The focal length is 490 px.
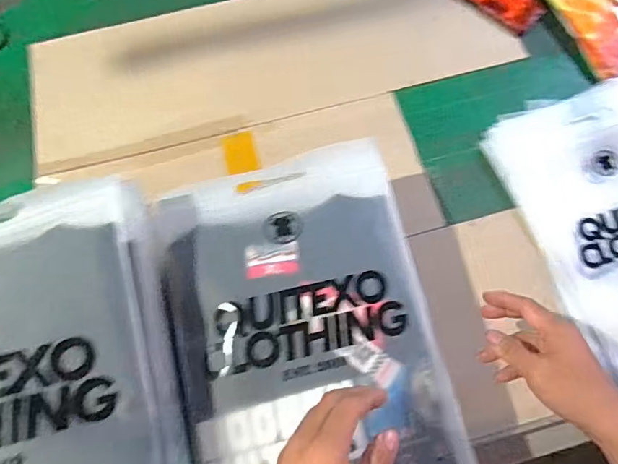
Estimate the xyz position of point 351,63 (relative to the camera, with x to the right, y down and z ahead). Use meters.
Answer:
(0.076, -0.300, 0.856)

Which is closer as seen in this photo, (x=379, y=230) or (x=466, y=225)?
(x=379, y=230)

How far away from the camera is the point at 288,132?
0.717 meters

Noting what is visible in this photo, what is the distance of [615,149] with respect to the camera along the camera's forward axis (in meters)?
0.667

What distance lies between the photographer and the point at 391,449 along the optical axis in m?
0.356

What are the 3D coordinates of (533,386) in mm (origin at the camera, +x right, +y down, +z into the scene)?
(200, 136, 428)

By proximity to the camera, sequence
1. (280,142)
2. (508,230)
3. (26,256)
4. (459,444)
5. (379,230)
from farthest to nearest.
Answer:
(280,142) → (508,230) → (379,230) → (459,444) → (26,256)

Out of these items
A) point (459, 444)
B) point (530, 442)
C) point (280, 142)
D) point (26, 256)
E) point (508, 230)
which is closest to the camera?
point (26, 256)

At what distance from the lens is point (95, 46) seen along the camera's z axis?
778mm

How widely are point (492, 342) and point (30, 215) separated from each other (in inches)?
17.20

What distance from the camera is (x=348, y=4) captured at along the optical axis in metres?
0.838

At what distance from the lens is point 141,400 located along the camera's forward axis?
39.3cm

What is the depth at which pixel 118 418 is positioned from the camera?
0.385 meters

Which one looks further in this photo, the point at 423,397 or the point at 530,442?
the point at 530,442

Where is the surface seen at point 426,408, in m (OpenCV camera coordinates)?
(0.110, 0.164, 0.452)

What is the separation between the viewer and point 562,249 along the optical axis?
62.4 centimetres

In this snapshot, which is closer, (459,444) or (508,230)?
(459,444)

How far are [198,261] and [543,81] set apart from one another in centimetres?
57.7

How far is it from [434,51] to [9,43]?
727 mm

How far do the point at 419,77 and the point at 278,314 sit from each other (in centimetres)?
56.5

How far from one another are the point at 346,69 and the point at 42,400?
0.695 m

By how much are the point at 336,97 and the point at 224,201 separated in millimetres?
427

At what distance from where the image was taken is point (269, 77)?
85.3 cm
